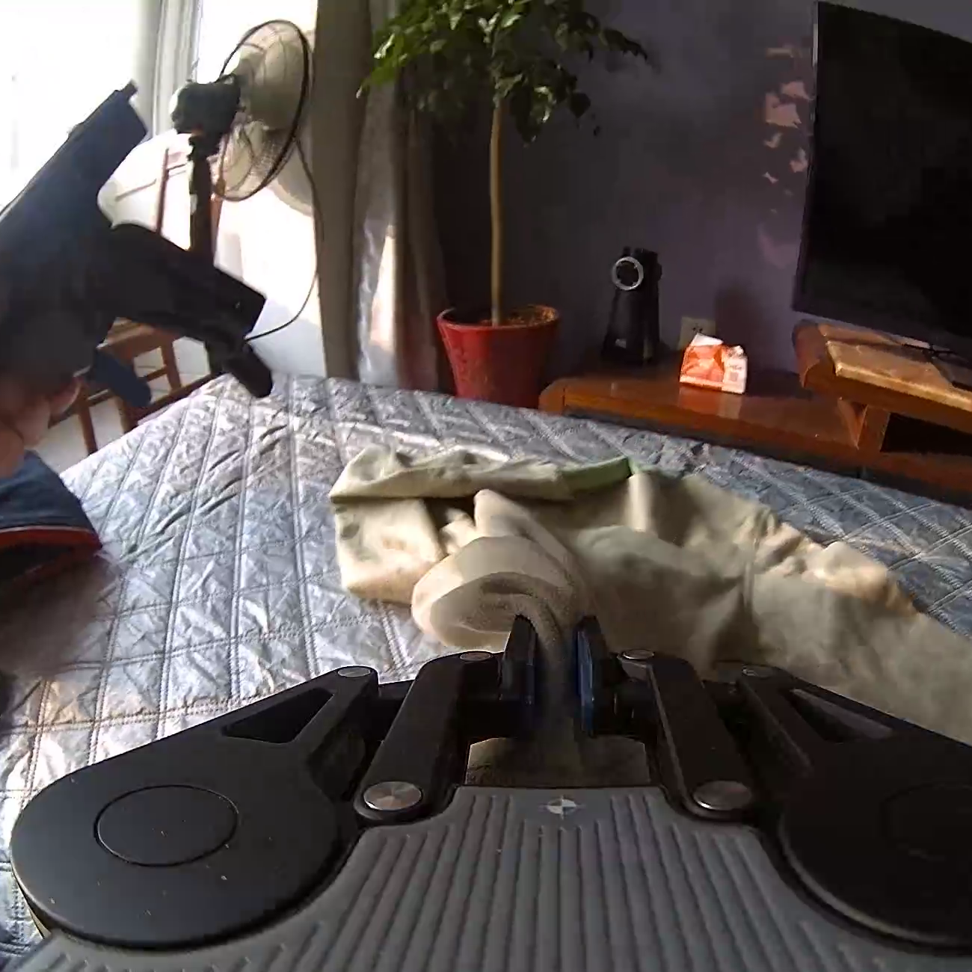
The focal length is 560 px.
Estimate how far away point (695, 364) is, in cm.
104.2
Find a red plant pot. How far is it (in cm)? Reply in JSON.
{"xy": [493, 363], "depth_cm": 102.3}
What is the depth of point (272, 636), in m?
0.30
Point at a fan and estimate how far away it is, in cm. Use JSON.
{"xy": [240, 122], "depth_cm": 78.5}
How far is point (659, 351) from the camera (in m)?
1.22
